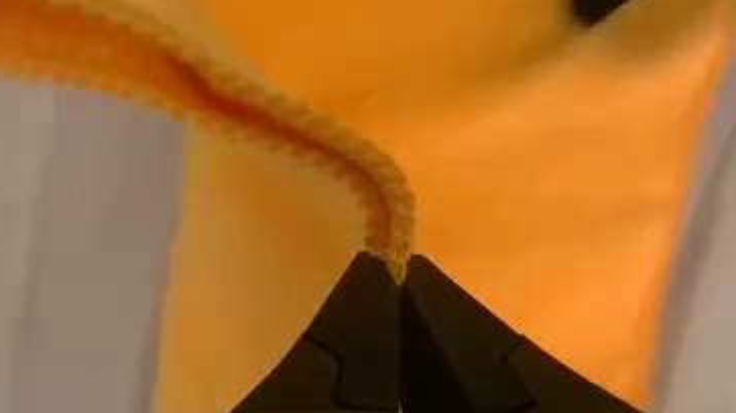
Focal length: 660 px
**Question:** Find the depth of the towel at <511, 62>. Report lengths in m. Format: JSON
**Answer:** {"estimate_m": 0.225}

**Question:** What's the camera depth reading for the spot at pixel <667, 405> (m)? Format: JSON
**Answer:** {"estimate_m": 0.256}

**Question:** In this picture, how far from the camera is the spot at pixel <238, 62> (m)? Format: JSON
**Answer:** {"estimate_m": 0.217}

